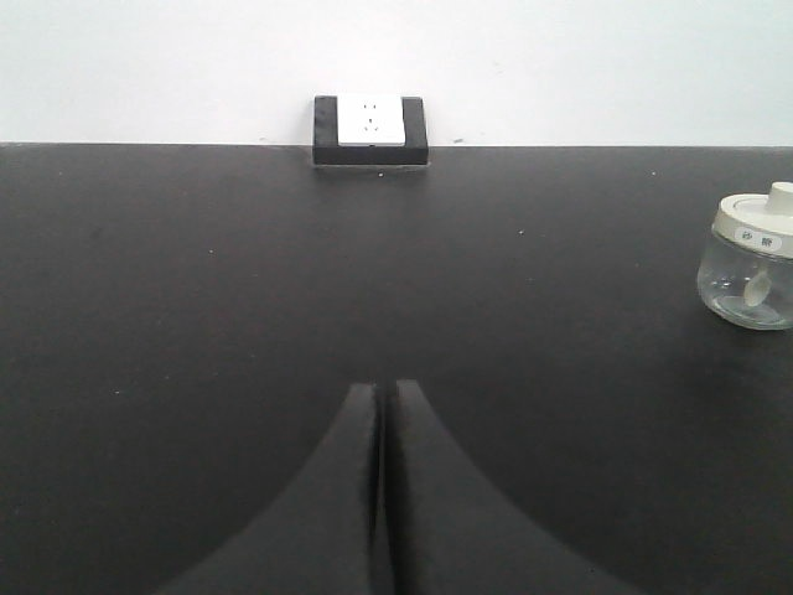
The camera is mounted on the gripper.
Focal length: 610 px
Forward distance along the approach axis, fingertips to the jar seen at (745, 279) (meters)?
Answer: 0.287 m
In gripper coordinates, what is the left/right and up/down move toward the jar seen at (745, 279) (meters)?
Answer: 0.257 m right, 0.092 m down
